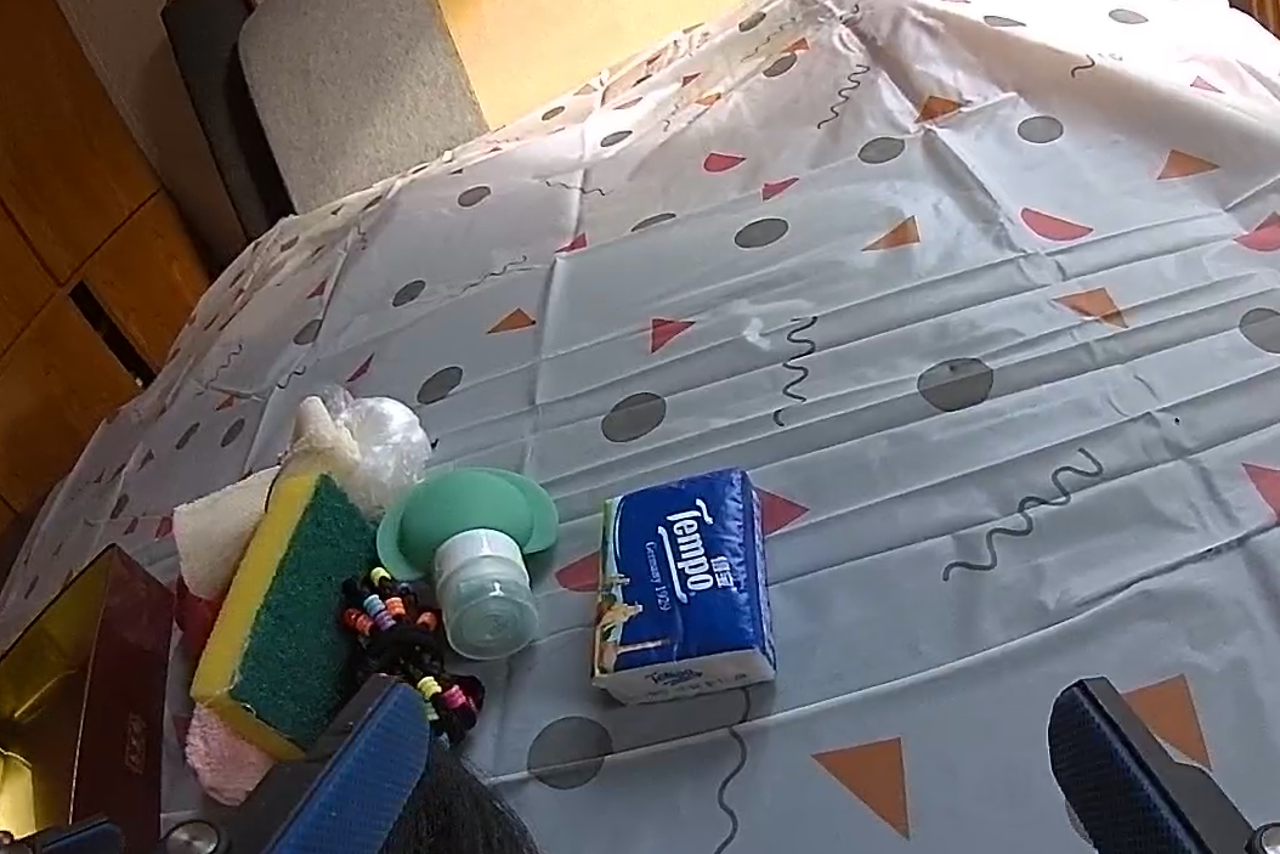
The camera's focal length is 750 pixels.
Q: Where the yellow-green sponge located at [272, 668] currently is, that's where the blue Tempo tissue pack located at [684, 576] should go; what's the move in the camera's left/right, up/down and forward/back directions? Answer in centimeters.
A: left by 14.5; down by 3.6; back by 1.5
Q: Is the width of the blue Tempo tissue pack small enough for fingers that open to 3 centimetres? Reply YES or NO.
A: NO
